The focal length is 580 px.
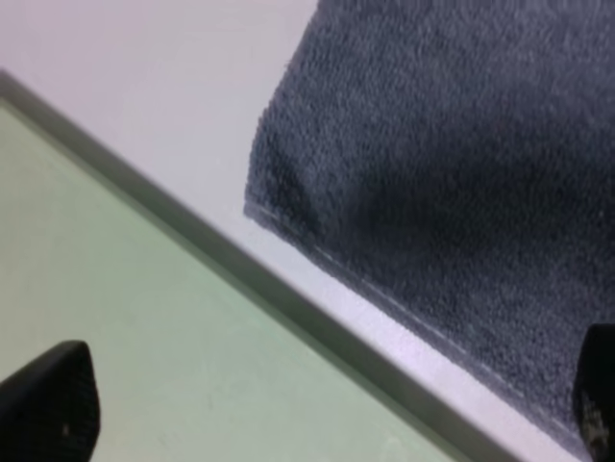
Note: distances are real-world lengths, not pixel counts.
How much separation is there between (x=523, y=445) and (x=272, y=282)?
0.102 metres

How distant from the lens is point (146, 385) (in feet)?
0.841

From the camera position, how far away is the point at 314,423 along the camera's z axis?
22.3cm

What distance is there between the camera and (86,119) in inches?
9.86

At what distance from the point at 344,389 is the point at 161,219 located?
0.100 meters

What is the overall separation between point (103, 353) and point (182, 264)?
63 millimetres

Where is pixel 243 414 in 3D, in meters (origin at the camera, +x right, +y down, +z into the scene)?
(-0.026, 0.074, 0.236)

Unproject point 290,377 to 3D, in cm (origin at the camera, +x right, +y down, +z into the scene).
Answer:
(-0.7, 5.8, 22.7)

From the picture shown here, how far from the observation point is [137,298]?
0.827 feet

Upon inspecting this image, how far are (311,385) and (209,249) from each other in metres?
0.066

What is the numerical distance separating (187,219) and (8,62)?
0.117 meters

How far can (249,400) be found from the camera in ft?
0.767

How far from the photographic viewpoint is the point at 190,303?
24.1 cm

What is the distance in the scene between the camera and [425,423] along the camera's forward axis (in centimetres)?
20.4

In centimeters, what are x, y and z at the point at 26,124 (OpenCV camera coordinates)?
(-12.7, -4.7, 26.4)

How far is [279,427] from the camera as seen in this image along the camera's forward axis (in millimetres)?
229

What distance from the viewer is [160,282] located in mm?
246

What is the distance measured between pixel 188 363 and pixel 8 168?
12.6cm
